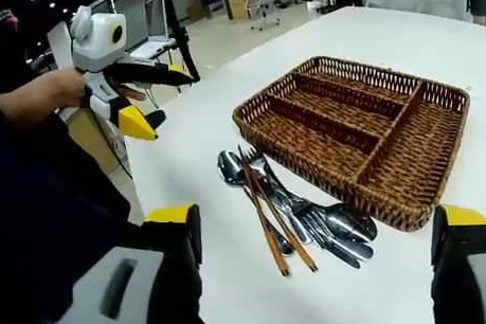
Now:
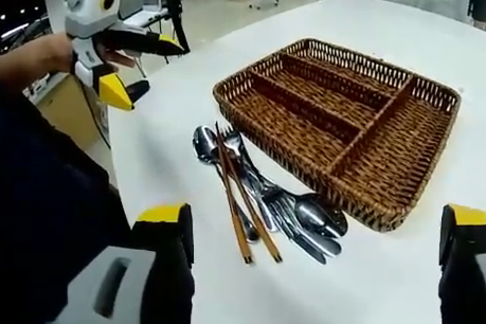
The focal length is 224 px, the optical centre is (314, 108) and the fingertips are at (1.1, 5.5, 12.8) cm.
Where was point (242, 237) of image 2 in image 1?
[277, 251]
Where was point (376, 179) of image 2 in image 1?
[399, 183]
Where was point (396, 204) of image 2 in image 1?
[420, 204]
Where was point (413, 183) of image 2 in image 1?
[434, 183]
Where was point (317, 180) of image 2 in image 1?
[344, 190]
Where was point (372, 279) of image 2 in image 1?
[404, 276]
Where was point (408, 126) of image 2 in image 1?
[423, 130]
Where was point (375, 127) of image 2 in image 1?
[392, 134]
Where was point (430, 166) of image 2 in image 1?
[448, 165]
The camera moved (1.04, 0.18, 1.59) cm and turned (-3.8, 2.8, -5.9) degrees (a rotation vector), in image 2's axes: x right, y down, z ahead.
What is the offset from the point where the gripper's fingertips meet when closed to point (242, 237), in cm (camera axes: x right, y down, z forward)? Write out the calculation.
In image 1: (277, 251)
Lens distortion: too large to triangulate
Depth ≈ 21.5 cm
Right of the camera ≈ -8.1 cm
Down from the camera ≈ 14.7 cm
Offset = (right, down, depth) − fingertips = (-8.1, 14.7, 21.5) − (1.1, 5.5, 12.8) = (-9.2, 9.2, 8.7) cm
Would closing now pinch that exact spot? no
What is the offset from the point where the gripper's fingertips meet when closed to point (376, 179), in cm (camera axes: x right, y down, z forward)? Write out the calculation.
In image 1: (399, 183)
Lens distortion: too large to triangulate
Depth ≈ 27.0 cm
Right of the camera ≈ 8.0 cm
Down from the camera ≈ 9.1 cm
Offset = (right, down, depth) − fingertips = (8.0, 9.1, 27.0) − (1.1, 5.5, 12.8) = (6.9, 3.6, 14.2) cm
Would closing now pinch that exact spot? no
